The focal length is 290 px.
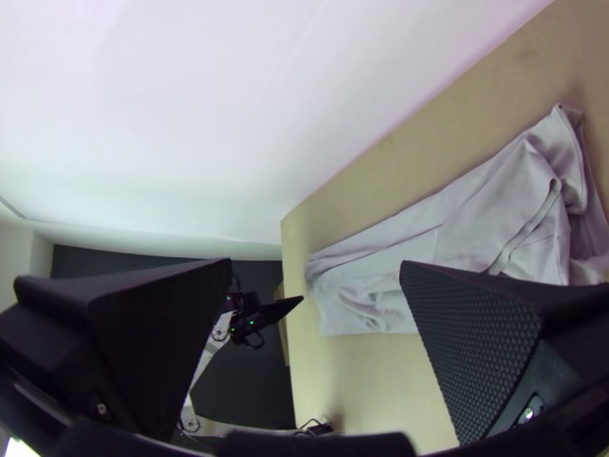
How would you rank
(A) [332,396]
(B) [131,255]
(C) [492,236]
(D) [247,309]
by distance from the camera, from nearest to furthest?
(C) [492,236] < (A) [332,396] < (D) [247,309] < (B) [131,255]

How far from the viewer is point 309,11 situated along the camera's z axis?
27.2cm

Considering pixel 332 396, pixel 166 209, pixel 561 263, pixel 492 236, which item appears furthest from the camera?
pixel 166 209

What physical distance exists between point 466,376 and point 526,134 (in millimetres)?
320

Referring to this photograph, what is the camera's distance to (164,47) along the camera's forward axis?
0.29 meters

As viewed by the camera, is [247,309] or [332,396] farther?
[247,309]

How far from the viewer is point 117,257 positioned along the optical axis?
5.148 ft

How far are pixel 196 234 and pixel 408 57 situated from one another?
107.5 cm

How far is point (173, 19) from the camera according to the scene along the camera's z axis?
0.26m

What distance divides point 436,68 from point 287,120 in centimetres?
27.1

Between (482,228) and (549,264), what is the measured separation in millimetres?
100

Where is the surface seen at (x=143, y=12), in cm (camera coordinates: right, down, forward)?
(-19.7, -24.6, 23.2)

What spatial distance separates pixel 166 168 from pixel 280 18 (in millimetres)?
468

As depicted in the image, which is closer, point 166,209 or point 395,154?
point 395,154

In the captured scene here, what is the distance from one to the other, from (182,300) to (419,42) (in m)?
0.41

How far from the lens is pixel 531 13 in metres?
0.20

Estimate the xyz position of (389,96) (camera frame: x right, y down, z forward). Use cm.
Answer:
(14.0, -21.4, 42.8)

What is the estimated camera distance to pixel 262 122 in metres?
0.49

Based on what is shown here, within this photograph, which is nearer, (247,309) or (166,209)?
(247,309)

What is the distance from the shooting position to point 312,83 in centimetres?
40.0

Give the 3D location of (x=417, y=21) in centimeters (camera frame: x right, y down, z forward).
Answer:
(14.3, -25.8, 27.8)

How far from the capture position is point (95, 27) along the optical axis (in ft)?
0.74

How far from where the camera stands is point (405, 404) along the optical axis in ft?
1.39
